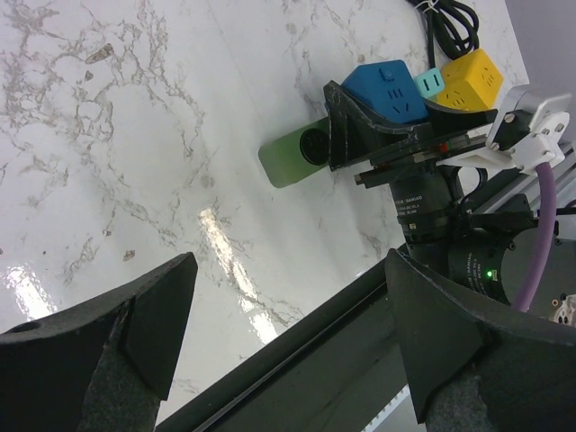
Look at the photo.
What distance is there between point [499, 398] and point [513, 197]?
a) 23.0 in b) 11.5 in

a

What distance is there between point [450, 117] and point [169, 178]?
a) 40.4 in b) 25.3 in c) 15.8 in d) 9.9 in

d

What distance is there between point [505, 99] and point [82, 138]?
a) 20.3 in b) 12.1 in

b

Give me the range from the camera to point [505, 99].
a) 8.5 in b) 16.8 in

a

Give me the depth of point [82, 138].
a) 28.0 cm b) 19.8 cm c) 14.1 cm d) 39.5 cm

a

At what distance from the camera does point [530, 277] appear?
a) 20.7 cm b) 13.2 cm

a

